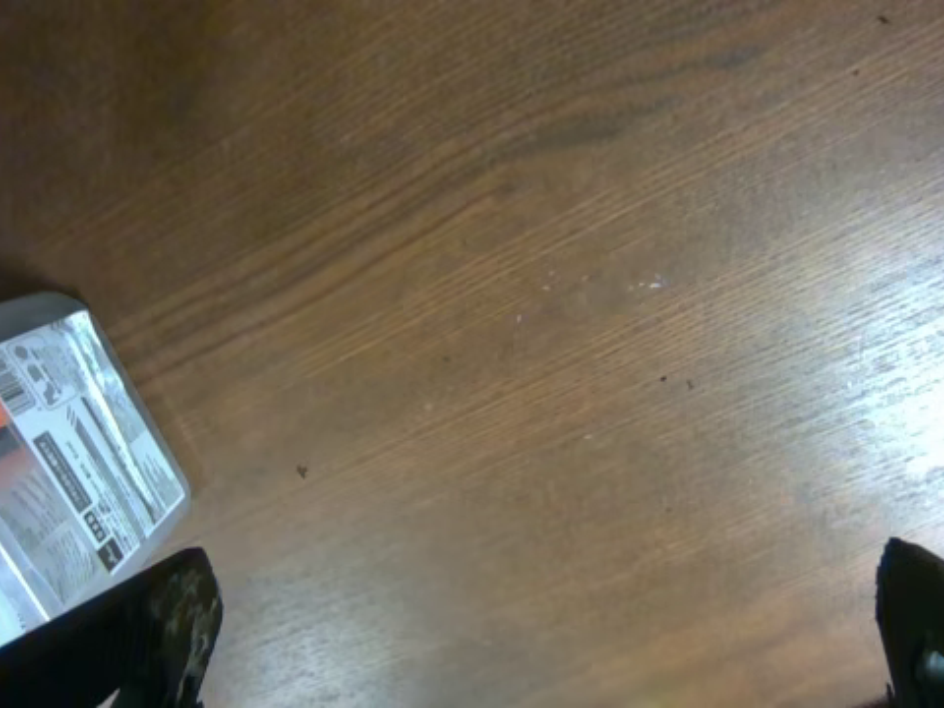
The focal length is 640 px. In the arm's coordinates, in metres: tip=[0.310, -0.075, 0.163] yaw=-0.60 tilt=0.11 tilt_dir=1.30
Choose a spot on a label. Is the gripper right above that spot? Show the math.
Label: pixel (117, 492)
Spot straight below the gripper: (541, 301)
Offset right in the picture ≈ -0.155 m
Offset up in the picture ≈ -0.061 m
Picture right, in the arm's axes = (cos(yaw), sin(yaw)) = (cos(-0.60), sin(-0.60)) = (0.825, -0.565)
Picture up, in the arm's axes = (-sin(yaw), cos(yaw)) = (0.565, 0.825)
Move = offset right × picture right + offset up × picture up = -0.155 × (0.825, -0.565) + (-0.061) × (0.565, 0.825) = (-0.162, 0.037) m
New position = tip + move = (0.310, -0.075) + (-0.162, 0.037) = (0.148, -0.038) m
Distance to move = √((-0.162)² + 0.037²) = 0.166 m
Lined up (within 0.02 m)? 0.166 ≥ 0.02, so no
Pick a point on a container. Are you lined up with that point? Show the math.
Container: pixel (42, 478)
Spot straight below the gripper: (541, 301)
Offset right in the picture ≈ -0.163 m
Offset up in the picture ≈ -0.044 m
Picture right, in the arm's axes = (cos(yaw), sin(yaw)) = (cos(-0.60), sin(-0.60)) = (0.825, -0.565)
Picture up, in the arm's axes = (-sin(yaw), cos(yaw)) = (0.565, 0.825)
Move = offset right × picture right + offset up × picture up = -0.163 × (0.825, -0.565) + (-0.044) × (0.565, 0.825) = (-0.159, 0.056) m
New position = tip + move = (0.310, -0.075) + (-0.159, 0.056) = (0.151, -0.019) m
Distance to move = √((-0.159)² + 0.056²) = 0.169 m
Lined up (within 0.02 m)? 0.169 ≥ 0.02, so no
